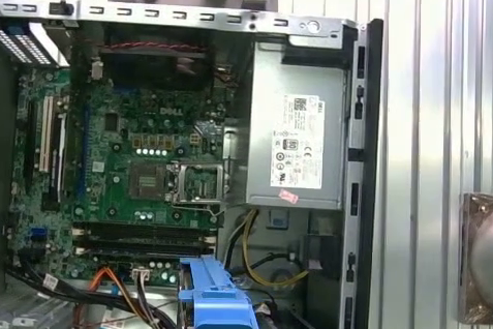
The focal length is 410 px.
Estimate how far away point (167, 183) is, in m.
0.48
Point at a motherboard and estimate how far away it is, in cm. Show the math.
Position in the image: (118, 184)
Opposite edges: (14, 170), (223, 186)
Apparent size = sqrt((223 - 14)^2 + (186 - 170)^2) = 210 px
Real size: about 24.2 cm
Depth = focal length * real size / apparent size = 410 * 24.2 / 210 = 47.2 cm
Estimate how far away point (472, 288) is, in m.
0.49
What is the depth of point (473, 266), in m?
0.49
